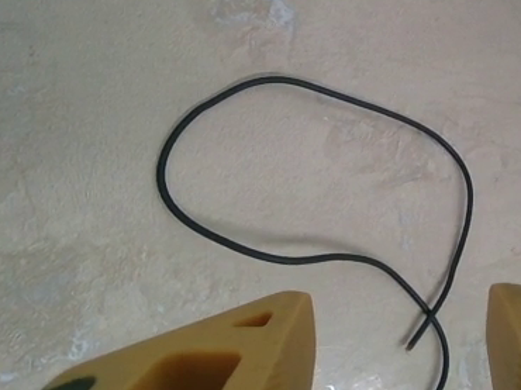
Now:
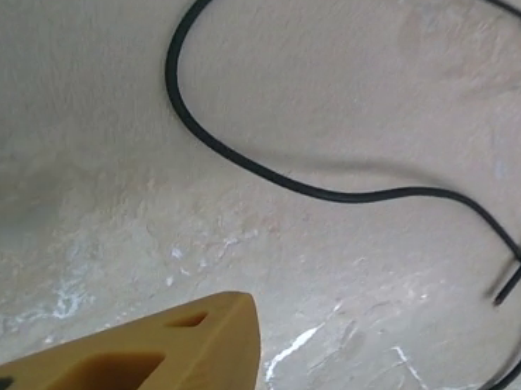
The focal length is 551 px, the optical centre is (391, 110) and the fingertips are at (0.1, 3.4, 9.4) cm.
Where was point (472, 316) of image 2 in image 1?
[390, 360]
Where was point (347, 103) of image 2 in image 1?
[287, 193]
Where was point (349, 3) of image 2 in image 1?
[288, 121]
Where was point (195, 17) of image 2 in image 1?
[178, 134]
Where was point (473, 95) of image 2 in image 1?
[383, 185]
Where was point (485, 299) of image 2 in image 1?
[399, 345]
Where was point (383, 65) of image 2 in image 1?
[314, 165]
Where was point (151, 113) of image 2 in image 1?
[145, 203]
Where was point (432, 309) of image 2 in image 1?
[358, 354]
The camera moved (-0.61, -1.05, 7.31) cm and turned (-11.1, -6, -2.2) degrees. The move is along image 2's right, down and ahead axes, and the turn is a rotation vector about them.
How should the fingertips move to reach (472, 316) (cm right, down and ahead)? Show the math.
Same point in image 1: (390, 360)
Lens distortion: small
Corrected for the turn = (390, 360) rotated by (11.1, 6, 2.2) degrees = (439, 242)
Parallax in y = 242 - 316 = -74 px
Pixels from centre = 242 - 110 = 132 px
Depth = (focal length × move down - pixels from centre × move ahead) / parallax = (551 × (-1.05) - 132 × 7.31) / (-74) = (-578.55 - 964.92) / (-74) = -1543.47 / (-74) = 20.9 cm
Right of the camera = (x - centre x) × depth / focal length = (472 - 391) × 20.9 / 551 = 3.1 cm
Down from the camera = (y - centre y) × depth / focal length = (316 - 110) × 20.9 / 551 = 7.8 cm
Offset = (right, down, depth) - fingertips = (3.1, 7.8, 20.9) - (0.1, 3.4, 9.4) = (3.0, 4.4, 11.5) cm
Would the fingertips close on that exact spot? no
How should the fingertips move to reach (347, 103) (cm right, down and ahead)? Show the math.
Same point in image 1: (287, 193)
Lens distortion: small
Corrected for the turn = (287, 193) rotated by (11.1, 6, 2.2) degrees = (346, 82)
Parallax in y = 82 - 103 = -21 px
Pixels from centre = 82 - 110 = -28 px
Depth = (focal length × move down - pixels from centre × move ahead) / parallax = (551 × (-1.05) - (-28) × 7.31) / (-21) = (-578.55 - (-204.68)) / (-21) = -373.87 / (-21) = 17.8 cm
Right of the camera = (x - centre x) × depth / focal length = (347 - 391) × 17.8 / 551 = -1.4 cm
Down from the camera = (y - centre y) × depth / focal length = (103 - 110) × 17.8 / 551 = -0.2 cm
Offset = (right, down, depth) - fingertips = (-1.4, -0.2, 17.8) - (0.1, 3.4, 9.4) = (-1.5, -3.6, 8.4) cm
Would the fingertips close on that exact spot? no
